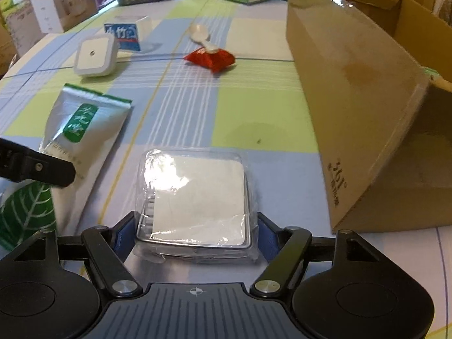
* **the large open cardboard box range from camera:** 11.4 centimeters
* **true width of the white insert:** 4.9 centimeters
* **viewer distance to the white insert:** 13.1 centimeters
